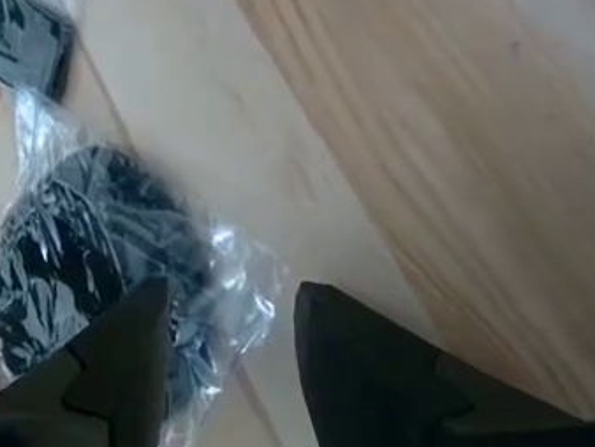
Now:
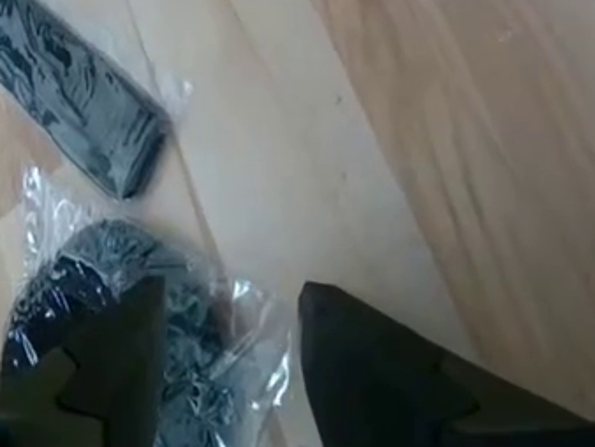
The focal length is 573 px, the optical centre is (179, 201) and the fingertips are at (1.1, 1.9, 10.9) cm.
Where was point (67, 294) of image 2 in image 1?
[56, 219]
